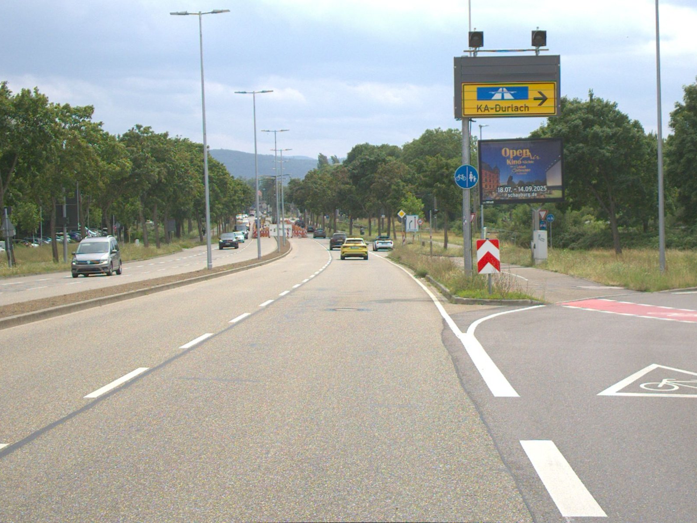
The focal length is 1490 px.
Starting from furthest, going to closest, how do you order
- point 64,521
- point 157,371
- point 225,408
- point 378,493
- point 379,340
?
point 379,340, point 157,371, point 225,408, point 378,493, point 64,521

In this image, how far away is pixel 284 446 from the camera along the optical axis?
10758 mm

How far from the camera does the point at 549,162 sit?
213ft

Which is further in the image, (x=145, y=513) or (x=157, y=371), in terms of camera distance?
(x=157, y=371)

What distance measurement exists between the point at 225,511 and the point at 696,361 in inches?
449

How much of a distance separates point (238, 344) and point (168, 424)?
8.17m

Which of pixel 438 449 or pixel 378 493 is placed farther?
pixel 438 449

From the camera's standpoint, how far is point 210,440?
36.1ft

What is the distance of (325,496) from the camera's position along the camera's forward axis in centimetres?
867

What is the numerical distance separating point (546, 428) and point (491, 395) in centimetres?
237

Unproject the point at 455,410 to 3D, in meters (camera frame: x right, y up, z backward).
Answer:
(0.93, -1.28, -12.96)

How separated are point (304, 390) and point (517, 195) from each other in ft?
168

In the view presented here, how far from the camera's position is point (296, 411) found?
12745 millimetres

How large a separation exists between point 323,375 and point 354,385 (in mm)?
1140

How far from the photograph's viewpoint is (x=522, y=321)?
85.9 feet

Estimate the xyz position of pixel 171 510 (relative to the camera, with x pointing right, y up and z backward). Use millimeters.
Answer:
(-989, -1381, -8342)

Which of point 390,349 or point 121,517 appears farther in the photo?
point 390,349

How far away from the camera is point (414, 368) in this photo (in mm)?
16941

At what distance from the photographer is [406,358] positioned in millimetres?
18303

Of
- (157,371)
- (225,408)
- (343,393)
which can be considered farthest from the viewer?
(157,371)

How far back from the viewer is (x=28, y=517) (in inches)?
314

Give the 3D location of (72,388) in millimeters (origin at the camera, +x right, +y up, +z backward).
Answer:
(-2693, -1233, -14589)

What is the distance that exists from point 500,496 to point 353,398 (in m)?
5.21
